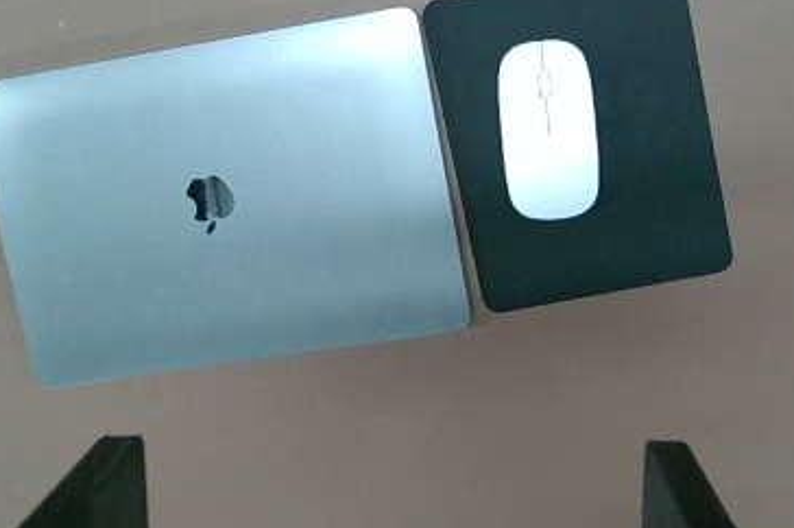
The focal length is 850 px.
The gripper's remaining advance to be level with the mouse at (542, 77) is 37.7 cm.
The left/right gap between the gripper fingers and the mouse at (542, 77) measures 6.8 cm right.
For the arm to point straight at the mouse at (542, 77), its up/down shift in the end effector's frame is 6.9 cm up.
